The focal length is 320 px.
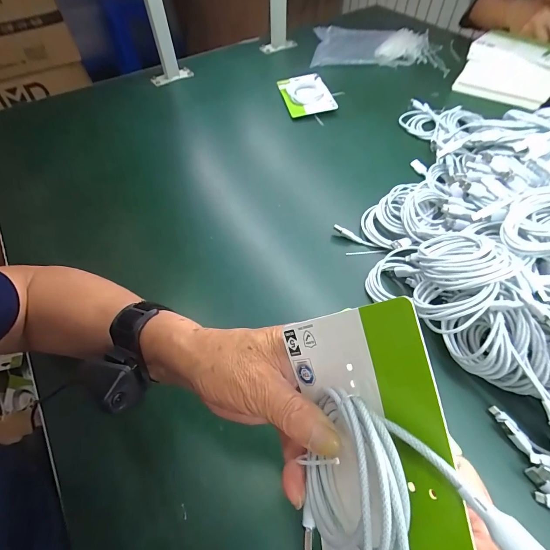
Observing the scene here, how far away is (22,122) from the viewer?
77.5 cm

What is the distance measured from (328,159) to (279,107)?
0.542 feet

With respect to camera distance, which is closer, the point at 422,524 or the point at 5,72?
the point at 422,524

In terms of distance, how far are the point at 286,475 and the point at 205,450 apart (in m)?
0.159

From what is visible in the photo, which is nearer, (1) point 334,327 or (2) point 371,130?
(1) point 334,327

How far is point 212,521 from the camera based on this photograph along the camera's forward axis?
0.296m

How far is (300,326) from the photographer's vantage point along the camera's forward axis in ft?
0.671

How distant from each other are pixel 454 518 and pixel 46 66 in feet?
5.173

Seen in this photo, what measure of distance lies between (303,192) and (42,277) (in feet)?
1.976

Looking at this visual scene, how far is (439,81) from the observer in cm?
71.4

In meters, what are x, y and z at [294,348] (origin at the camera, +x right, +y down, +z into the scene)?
(0.013, 0.049, 0.212)

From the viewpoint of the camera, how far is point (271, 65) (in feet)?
2.589

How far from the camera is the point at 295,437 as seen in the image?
0.605 feet

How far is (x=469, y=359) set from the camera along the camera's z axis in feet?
1.101

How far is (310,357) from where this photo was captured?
20.2 cm

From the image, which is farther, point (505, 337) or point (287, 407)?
point (505, 337)

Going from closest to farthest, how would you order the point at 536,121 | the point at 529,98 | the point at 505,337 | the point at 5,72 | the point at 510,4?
the point at 505,337 < the point at 536,121 < the point at 529,98 < the point at 510,4 < the point at 5,72

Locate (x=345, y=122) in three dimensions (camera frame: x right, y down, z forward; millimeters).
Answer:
(146, -317, 662)

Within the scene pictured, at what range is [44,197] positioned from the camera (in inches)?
34.02

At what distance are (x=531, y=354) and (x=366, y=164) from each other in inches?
19.27

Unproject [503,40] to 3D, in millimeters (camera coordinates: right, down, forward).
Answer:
(450, -462, 628)

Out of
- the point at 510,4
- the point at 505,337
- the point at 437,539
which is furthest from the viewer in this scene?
the point at 510,4

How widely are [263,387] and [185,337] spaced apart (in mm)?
77
